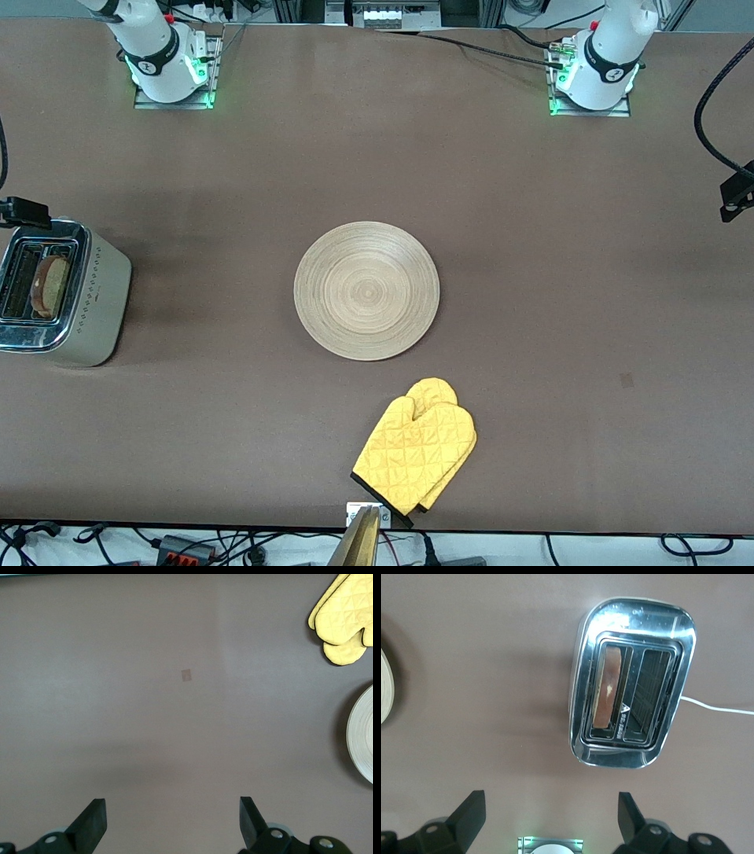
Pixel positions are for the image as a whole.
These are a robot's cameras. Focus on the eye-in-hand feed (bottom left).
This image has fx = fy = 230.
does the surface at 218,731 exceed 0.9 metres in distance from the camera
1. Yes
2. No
2.
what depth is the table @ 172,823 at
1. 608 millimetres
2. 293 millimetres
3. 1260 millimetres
1.
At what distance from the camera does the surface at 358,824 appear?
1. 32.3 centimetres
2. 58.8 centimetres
2.
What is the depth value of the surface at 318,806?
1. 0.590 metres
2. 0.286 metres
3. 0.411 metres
1.
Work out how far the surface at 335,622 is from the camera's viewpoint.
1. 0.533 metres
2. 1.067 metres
1.
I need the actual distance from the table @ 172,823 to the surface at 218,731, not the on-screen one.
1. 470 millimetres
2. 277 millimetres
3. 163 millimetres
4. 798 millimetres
2.
